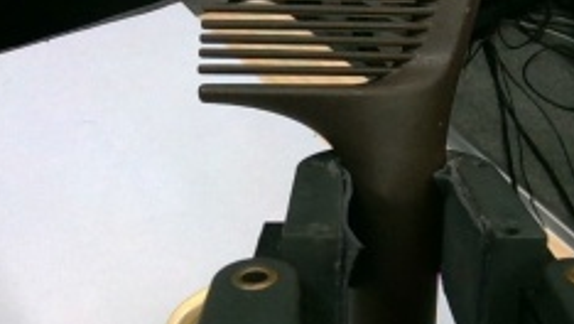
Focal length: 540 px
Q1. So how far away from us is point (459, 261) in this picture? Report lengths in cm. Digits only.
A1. 8.2

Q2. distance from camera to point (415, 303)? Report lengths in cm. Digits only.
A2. 9.7

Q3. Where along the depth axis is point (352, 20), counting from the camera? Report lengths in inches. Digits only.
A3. 3.7

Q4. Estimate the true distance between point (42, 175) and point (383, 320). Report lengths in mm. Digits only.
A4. 321

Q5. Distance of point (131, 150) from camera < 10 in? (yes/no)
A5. no

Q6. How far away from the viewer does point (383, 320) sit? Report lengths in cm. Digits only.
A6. 9.7

